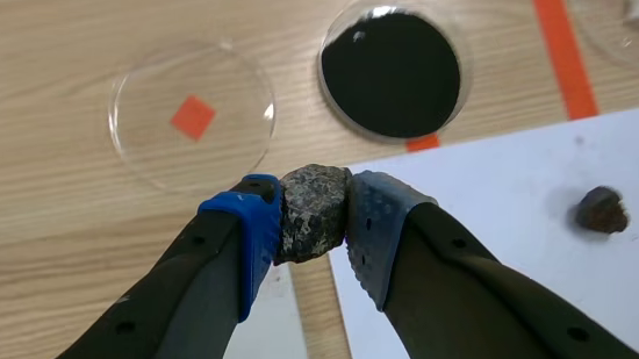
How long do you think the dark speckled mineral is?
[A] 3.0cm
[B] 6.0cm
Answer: [A] 3.0cm
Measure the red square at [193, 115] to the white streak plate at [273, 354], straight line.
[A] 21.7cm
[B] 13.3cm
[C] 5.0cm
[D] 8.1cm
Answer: [B] 13.3cm
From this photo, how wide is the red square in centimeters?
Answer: 1.9cm.
